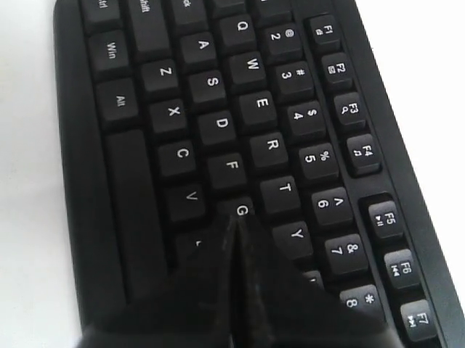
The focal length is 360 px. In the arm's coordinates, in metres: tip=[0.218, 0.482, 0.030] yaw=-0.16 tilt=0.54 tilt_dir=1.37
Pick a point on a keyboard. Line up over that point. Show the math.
Keyboard: pixel (205, 109)
Going straight down, the gripper lands at: (234, 255)
Gap right in the picture ≈ -0.012 m
Gap up in the picture ≈ 0.061 m
Picture right, in the arm's axes = (cos(yaw), sin(yaw)) = (cos(-0.16), sin(-0.16)) = (0.987, -0.159)
Picture up, in the arm's axes = (-sin(yaw), cos(yaw)) = (0.159, 0.987)
Move = gap right * picture right + gap up * picture up = -0.012 * (0.987, -0.159) + 0.061 * (0.159, 0.987) = (-0.002, 0.062) m
Goal = tip + move = (0.218, 0.482) + (-0.002, 0.062) = (0.216, 0.544) m
Length of the move = sqrt((-0.002)^2 + 0.062^2) = 0.062 m
Lined up before moving (within 0.02 m)? 0.062 >= 0.02, so no
